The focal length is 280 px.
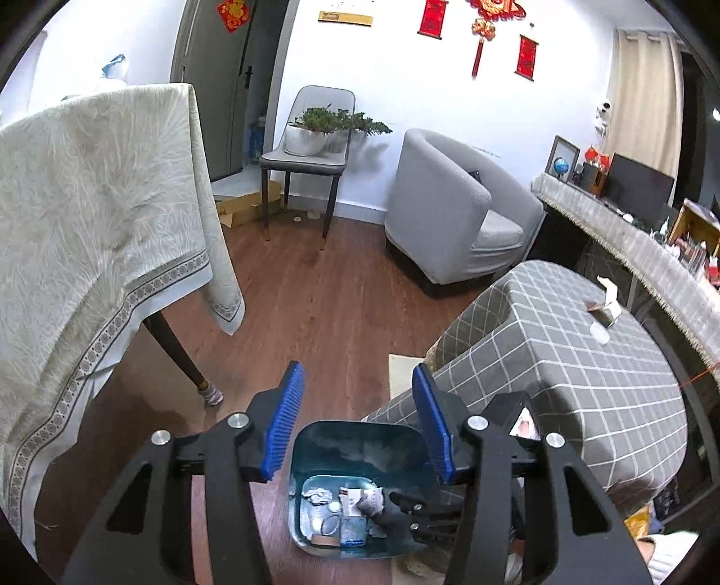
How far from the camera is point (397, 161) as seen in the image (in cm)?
152.6

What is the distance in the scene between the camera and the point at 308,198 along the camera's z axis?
167.5cm

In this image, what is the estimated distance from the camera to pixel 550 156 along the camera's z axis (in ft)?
4.436

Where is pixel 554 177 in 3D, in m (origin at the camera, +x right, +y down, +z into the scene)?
(1.251, -0.769, 1.313)

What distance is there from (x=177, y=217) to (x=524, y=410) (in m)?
0.420

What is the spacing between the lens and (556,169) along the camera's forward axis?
1344mm

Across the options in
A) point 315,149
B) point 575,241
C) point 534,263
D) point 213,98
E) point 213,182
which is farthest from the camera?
point 213,182

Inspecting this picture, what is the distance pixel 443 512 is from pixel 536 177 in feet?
6.564

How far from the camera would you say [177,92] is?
0.205m

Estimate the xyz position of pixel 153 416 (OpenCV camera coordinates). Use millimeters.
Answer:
(-570, 329, 560)

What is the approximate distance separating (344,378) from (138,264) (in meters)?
0.670

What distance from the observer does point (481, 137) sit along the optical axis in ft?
4.514

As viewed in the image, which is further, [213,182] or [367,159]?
[213,182]

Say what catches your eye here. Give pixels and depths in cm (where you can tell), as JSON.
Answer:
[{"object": "grey checked seat", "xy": [563, 360], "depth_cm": 25.2}, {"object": "cream cloth", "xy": [90, 234]}, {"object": "plant", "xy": [311, 153], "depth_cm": 121.9}, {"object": "grey armchair", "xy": [450, 216], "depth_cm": 99.4}]

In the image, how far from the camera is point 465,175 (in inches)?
35.44

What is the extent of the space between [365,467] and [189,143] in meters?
0.697

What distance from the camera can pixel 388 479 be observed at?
52.5cm

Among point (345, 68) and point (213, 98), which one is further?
point (213, 98)
